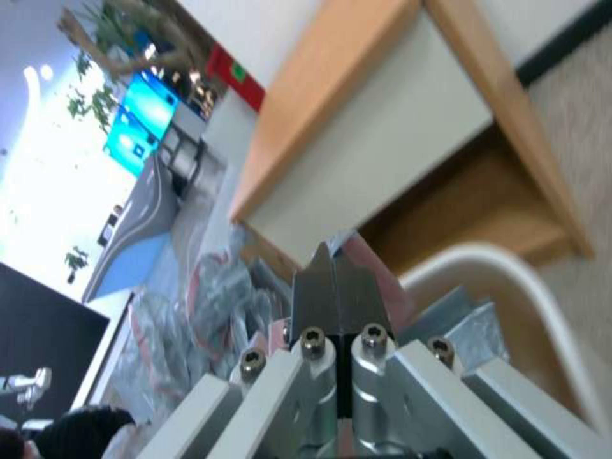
Input: How far into the scene is the point at [347, 56], counting from the camera? A rough figure will do.
Output: 36 centimetres
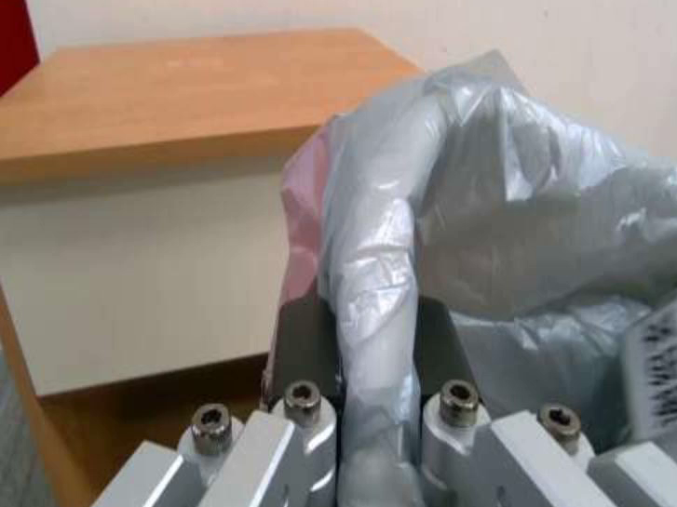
Input: How far into the scene is the point at [178, 19], counting from the camera? A rough figure will do.
Output: 61 centimetres
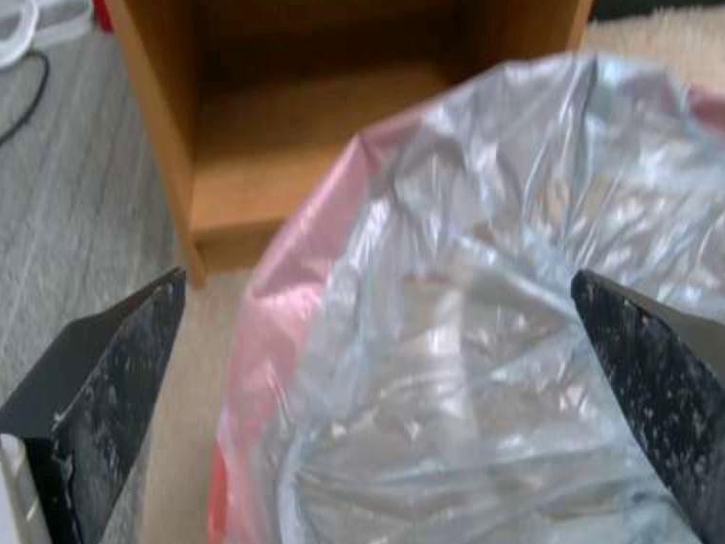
Input: How far into the scene is the point at [212, 66], counting from the camera? A rough figure will do.
Output: 62 centimetres
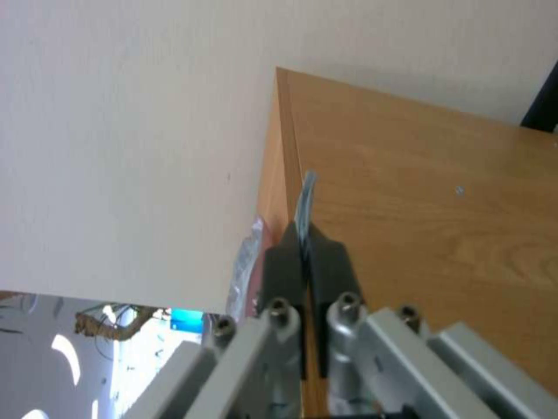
Input: How far into the scene is the point at [517, 195], counting from the camera? A rough figure will do.
Output: 26 centimetres
